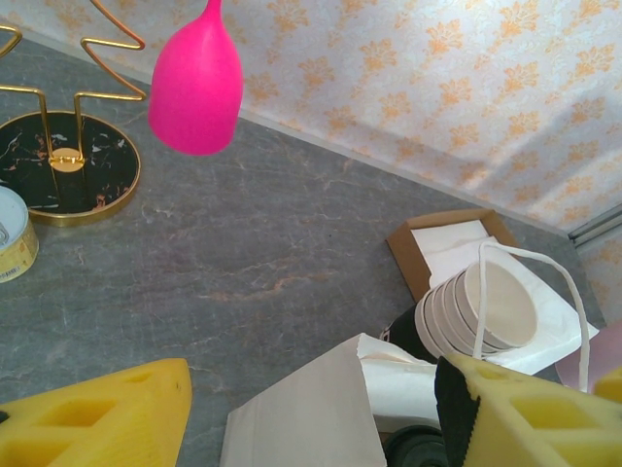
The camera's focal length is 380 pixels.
Q: Pick the farther one: pixel (x=284, y=179) or pixel (x=548, y=153). Reply in plain English.
A: Looking at pixel (x=284, y=179) and pixel (x=548, y=153), the one further back is pixel (x=548, y=153).
Q: Checking: how far is pixel (x=581, y=401) from my camera right now, in centimetres? No need to be exact. Reply in plain English.
A: Pixel (x=581, y=401) appears at a camera distance of 7cm.
Q: distance camera pixel (x=382, y=306)
[centimetres] No need to be exact. Reply in plain English.
A: The distance from the camera to pixel (x=382, y=306) comes out to 53cm.
